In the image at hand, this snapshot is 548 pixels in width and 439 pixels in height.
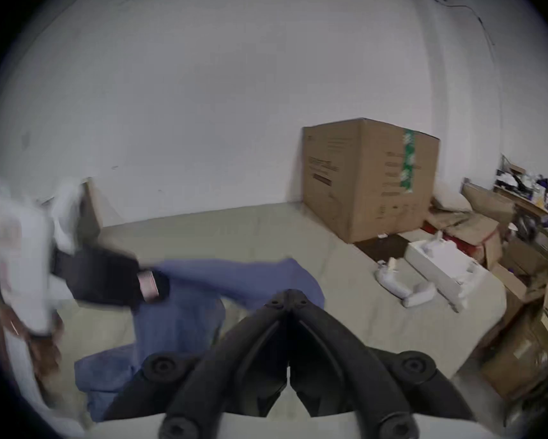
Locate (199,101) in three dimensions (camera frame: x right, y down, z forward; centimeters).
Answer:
(-44.8, -68.4, 86.1)

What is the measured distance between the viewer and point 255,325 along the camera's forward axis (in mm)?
74

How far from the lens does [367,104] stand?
1.029 metres

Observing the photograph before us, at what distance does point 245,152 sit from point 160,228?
66.1 centimetres

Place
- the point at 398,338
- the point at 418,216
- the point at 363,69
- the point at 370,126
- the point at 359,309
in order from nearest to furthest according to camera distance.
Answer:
the point at 398,338
the point at 359,309
the point at 370,126
the point at 418,216
the point at 363,69

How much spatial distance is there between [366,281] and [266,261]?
1.105ft

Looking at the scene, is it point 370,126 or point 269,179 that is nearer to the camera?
point 370,126

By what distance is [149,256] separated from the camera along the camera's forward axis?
0.642m

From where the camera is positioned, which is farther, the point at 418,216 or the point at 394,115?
the point at 394,115

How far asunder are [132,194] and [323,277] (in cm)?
122.5

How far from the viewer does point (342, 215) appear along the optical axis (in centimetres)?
72.7

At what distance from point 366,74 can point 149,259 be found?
1709mm

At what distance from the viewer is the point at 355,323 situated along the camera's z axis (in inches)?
14.29

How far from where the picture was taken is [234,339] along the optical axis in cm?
6.4

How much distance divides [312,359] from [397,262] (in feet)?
2.159

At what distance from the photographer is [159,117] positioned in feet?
2.739

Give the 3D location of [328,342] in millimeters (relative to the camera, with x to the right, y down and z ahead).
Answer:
(21, 49, 60)

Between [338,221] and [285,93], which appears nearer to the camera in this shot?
[338,221]

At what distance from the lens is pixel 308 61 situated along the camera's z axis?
0.854m

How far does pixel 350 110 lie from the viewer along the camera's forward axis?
103.9 cm

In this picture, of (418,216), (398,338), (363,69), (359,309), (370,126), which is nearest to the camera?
(398,338)

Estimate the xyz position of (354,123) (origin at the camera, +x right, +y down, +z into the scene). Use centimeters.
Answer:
(28.5, -34.8, 55.2)

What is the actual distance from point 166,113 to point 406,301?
4.585 ft
